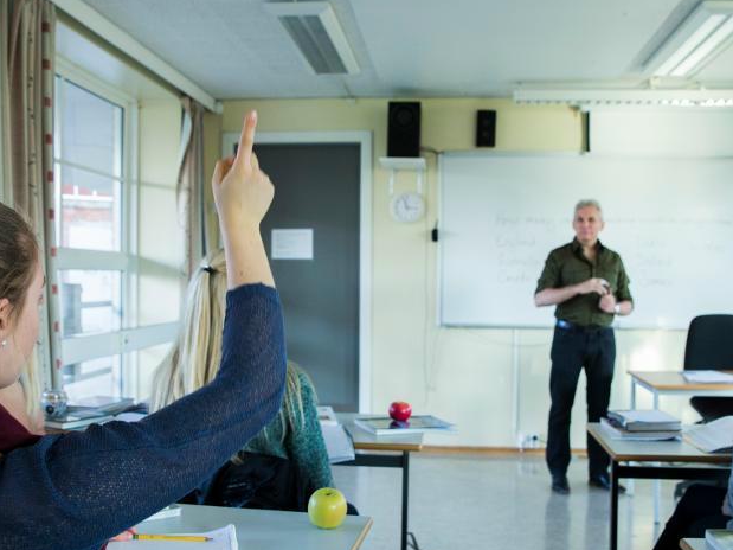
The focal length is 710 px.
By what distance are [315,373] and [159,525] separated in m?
3.73

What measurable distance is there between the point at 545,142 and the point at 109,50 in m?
2.88

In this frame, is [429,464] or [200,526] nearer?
[200,526]

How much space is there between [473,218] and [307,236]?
3.99ft

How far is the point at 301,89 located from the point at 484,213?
1.55 m

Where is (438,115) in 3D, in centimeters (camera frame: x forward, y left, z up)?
(510, -52, 113)

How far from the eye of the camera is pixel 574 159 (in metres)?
4.98

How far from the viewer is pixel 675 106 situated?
4.81m

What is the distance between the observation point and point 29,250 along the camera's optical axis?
2.72 ft

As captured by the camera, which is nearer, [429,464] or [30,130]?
[30,130]

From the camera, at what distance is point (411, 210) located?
5.11m

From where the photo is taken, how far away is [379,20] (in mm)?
3607

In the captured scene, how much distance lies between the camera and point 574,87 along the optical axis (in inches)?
188

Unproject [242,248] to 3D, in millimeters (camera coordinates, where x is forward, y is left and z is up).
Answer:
(773, 134, 29)

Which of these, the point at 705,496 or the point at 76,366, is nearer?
the point at 705,496

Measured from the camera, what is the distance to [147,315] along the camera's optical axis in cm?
487

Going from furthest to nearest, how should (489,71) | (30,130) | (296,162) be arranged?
(296,162) > (489,71) > (30,130)

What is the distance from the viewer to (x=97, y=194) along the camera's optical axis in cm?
441

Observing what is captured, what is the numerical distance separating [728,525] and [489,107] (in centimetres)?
361

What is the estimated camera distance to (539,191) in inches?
197

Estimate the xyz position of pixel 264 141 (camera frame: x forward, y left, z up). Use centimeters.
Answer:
(526, 75, 97)

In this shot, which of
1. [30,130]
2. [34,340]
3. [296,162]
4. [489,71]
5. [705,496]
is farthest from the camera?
[296,162]

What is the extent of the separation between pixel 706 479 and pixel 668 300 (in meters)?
2.52
